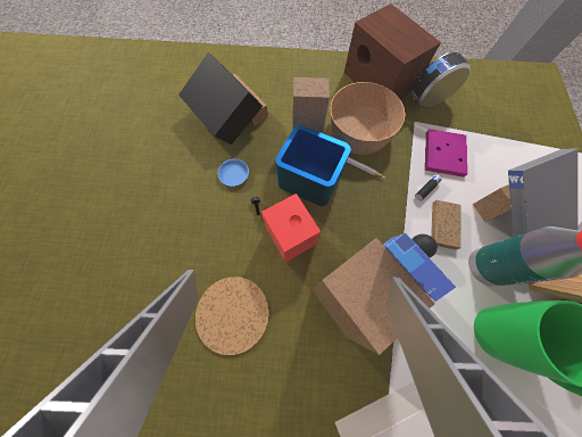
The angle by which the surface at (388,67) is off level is 90°.
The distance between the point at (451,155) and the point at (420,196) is 10.0 cm.
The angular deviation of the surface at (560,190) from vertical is 56°.
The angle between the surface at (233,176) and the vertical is 89°.
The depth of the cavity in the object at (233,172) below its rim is 0.6 cm.
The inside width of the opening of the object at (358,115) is 11.7 cm.
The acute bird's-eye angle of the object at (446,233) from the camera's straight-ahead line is 13°.
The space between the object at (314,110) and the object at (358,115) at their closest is 1.1 cm.
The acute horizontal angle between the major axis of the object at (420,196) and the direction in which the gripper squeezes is 45°.
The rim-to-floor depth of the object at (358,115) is 4.2 cm.
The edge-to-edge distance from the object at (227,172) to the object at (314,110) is 8.7 cm.
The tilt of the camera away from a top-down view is 20°.
